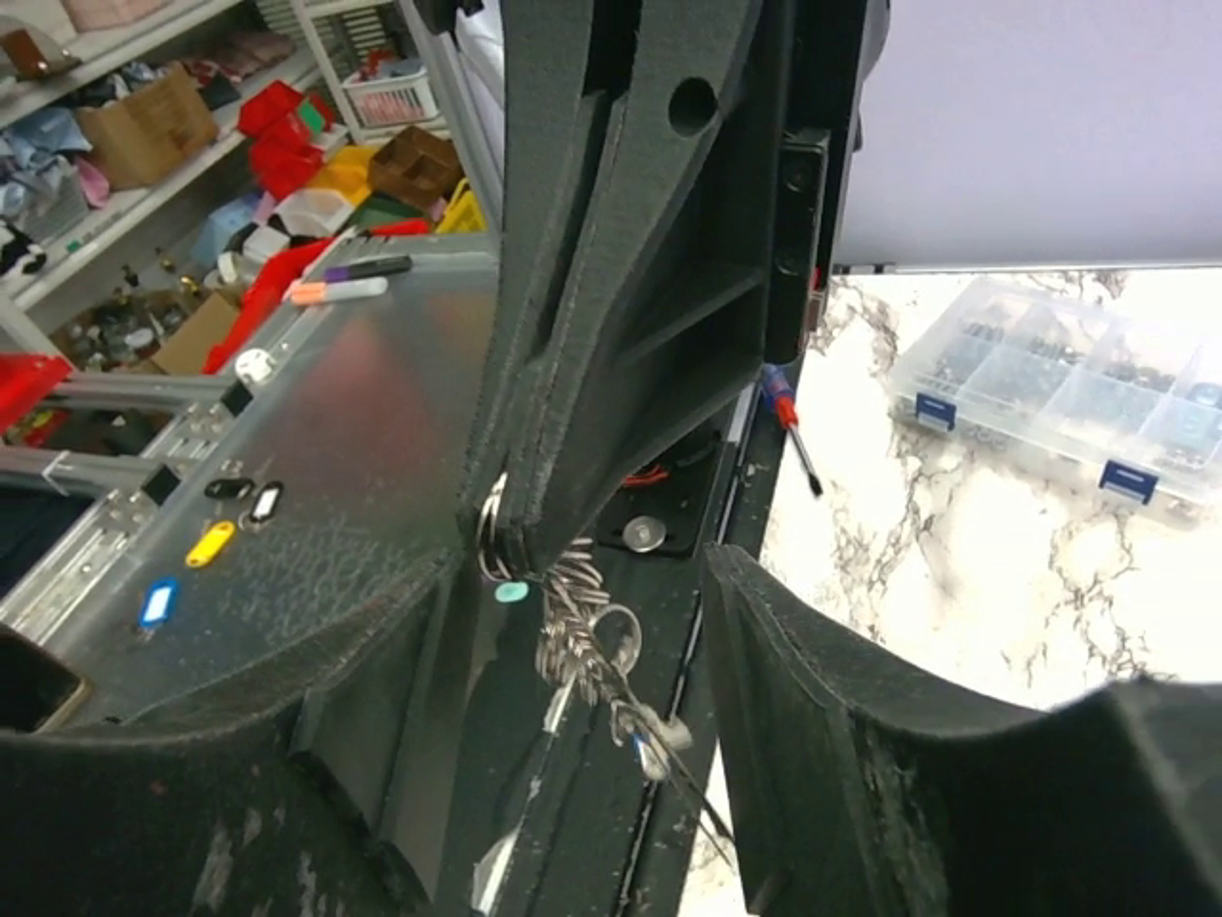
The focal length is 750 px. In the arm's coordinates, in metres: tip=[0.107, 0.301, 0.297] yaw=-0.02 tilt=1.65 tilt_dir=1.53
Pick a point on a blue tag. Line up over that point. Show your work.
Blue tag: at (1121, 478)
Spot straight below the gripper: (587, 562)
Gap right in the picture ≈ 0.254 m
Gap up in the picture ≈ 0.203 m
Picture right, in the arm's axes = (cos(yaw), sin(yaw)) = (cos(-0.02), sin(-0.02)) = (1.000, -0.020)
Picture up, in the arm's axes = (-sin(yaw), cos(yaw)) = (0.020, 1.000)
Move = gap right × picture right + gap up × picture up = 0.254 × (1.000, -0.020) + 0.203 × (0.020, 1.000) = (0.258, 0.198) m
Target = tip + move = (0.107, 0.301) + (0.258, 0.198) = (0.365, 0.499) m
Length of the move = √(0.258² + 0.198²) = 0.325 m
Lined up to begin with (within 0.02 m)? 0.325 ≥ 0.02, so no
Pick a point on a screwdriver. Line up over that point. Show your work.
Screwdriver: at (774, 396)
Spot straight below the gripper: (587, 562)
Gap right in the picture ≈ 0.075 m
Gap up in the picture ≈ 0.351 m
Picture right, in the arm's axes = (cos(yaw), sin(yaw)) = (cos(-0.02), sin(-0.02)) = (1.000, -0.020)
Picture up, in the arm's axes = (-sin(yaw), cos(yaw)) = (0.020, 1.000)
Move = gap right × picture right + gap up × picture up = 0.075 × (1.000, -0.020) + 0.351 × (0.020, 1.000) = (0.082, 0.349) m
Target = tip + move = (0.107, 0.301) + (0.082, 0.349) = (0.189, 0.650) m
Length of the move = √(0.082² + 0.349²) = 0.359 m
Lined up to begin with (within 0.02 m)? 0.359 ≥ 0.02, so no
